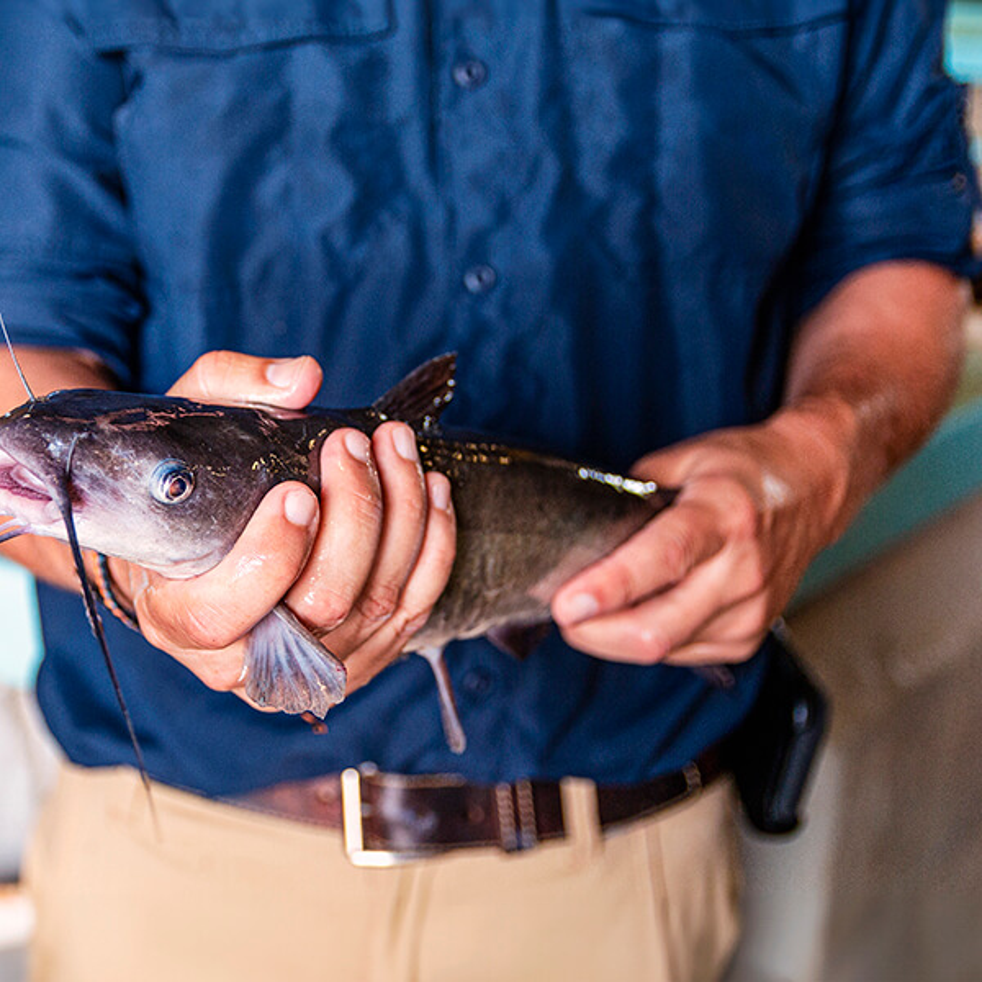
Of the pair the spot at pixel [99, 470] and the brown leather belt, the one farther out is the brown leather belt.
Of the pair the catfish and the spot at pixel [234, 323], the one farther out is the spot at pixel [234, 323].
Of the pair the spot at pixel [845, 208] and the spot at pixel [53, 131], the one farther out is the spot at pixel [845, 208].
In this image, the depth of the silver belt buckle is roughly 906 millimeters.
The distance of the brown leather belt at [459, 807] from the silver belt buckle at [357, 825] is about 54 millimeters.
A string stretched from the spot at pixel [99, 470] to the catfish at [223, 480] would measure 53 millimeters.
